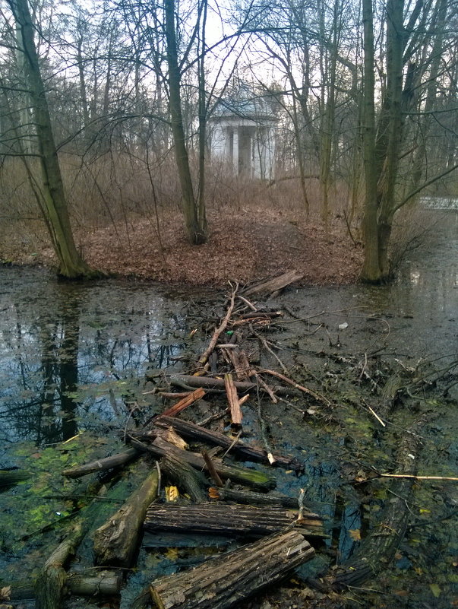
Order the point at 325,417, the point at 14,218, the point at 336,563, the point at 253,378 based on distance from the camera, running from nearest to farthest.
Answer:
the point at 336,563
the point at 325,417
the point at 253,378
the point at 14,218

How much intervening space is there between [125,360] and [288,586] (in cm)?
500

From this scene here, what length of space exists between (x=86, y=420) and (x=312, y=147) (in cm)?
1721

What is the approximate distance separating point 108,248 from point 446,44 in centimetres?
1063

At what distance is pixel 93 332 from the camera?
30.2 feet

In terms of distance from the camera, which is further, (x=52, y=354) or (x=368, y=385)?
(x=52, y=354)

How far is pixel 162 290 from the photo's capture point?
12.7m

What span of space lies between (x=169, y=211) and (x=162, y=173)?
7.32 ft

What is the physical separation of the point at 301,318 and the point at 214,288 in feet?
11.7

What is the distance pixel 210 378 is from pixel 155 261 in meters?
8.50

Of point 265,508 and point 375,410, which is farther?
point 375,410

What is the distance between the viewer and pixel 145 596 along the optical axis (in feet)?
10.5

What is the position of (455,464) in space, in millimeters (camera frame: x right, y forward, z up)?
(2205, 4773, -1554)

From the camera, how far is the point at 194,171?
2048cm

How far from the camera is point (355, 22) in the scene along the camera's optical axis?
15.0 meters

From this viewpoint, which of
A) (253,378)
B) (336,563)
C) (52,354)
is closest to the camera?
(336,563)

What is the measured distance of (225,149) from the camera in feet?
120

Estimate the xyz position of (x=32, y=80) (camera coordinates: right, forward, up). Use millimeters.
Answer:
(-4564, 11367, 5199)

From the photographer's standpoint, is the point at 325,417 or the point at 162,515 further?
the point at 325,417

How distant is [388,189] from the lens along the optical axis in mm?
11805

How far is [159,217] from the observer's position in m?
18.7

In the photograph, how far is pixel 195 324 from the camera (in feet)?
31.0

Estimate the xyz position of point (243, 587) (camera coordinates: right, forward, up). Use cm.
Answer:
(9, 320, -184)
